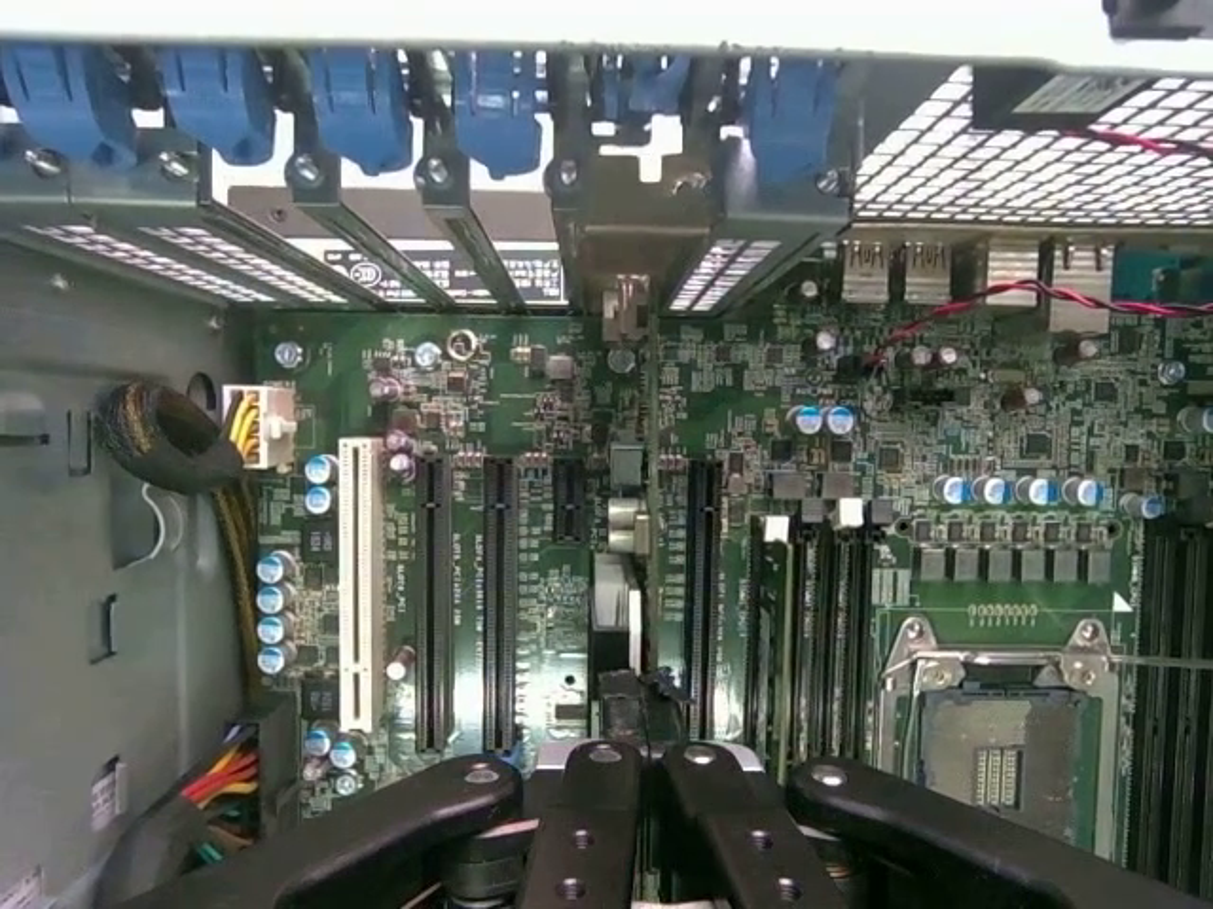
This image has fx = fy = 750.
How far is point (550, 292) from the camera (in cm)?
19.8
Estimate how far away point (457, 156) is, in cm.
11.4
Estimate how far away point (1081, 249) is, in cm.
19.7
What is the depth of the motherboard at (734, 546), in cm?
23.2
